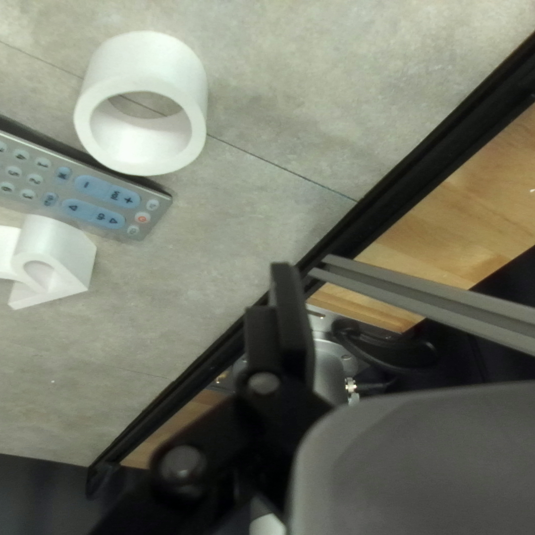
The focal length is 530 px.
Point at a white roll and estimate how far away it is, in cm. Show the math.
Position in the image: (141, 62)
Edges: (137, 174), (143, 30)
Size in pixels = √((143 − 137)² + (174 − 30)²) = 144 px
Actual size ≈ 7.2 cm
Distance = focal length × actual size / size in pixels = 530 × 7.2 / 144 = 26.5 cm
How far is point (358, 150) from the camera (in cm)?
33.4
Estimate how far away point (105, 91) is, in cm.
25.3
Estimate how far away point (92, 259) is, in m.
0.391
